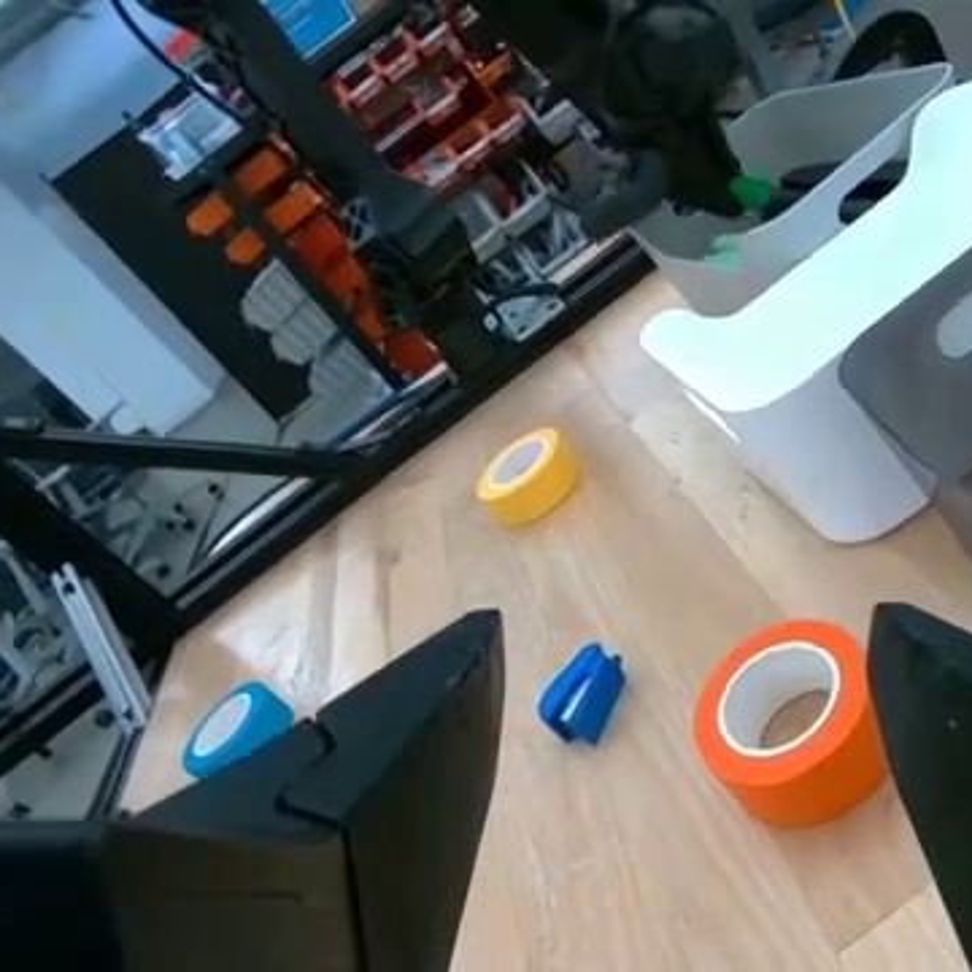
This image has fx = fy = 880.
Which sits closer to the frame's left border: the yellow tape at pixel (527, 481) or the orange tape at pixel (797, 781)?
A: the orange tape
B: the yellow tape
B
If the camera were pointing due north, would the yellow tape at pixel (527, 481) be west or east of the orange tape at pixel (797, 781)?
A: east
B: west
B
Were both items moved onto the same ray from the camera without changing their distances, which would be the occluder, the yellow tape at pixel (527, 481) or the orange tape at pixel (797, 781)?
A: the orange tape
B: the yellow tape
A
If two balls were rolled at equal speed straight from the camera, one to the yellow tape at pixel (527, 481) and one to the orange tape at pixel (797, 781), which object would be hit first, the yellow tape at pixel (527, 481) or the orange tape at pixel (797, 781)?
A: the yellow tape
B: the orange tape
B
